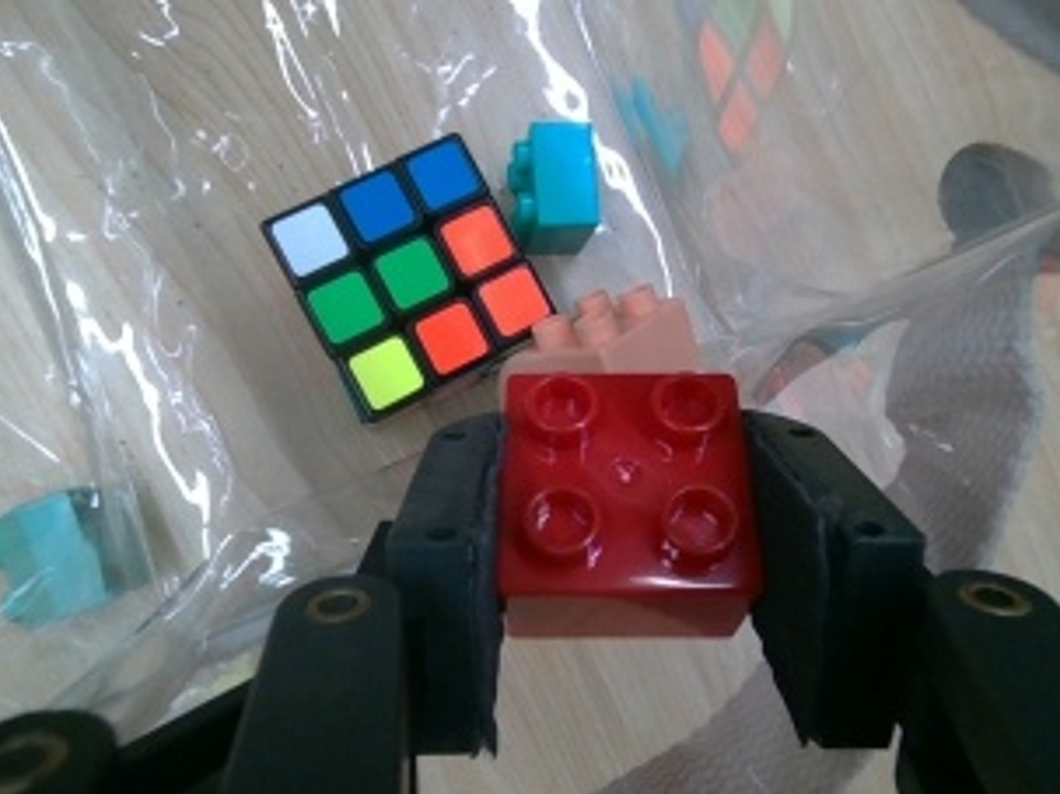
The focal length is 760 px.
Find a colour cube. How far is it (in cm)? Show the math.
Pixel: (421, 295)
Edges: (362, 176), (460, 374)
Size in pixels = sqrt((460 - 362)^2 + (374 - 176)^2) = 221 px
Actual size ≈ 5.5 cm
Distance = focal length * actual size / size in pixels = 760 * 5.5 / 221 = 18.9 cm
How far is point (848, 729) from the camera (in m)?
0.076
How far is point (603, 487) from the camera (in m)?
0.096
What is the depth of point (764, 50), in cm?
27.5
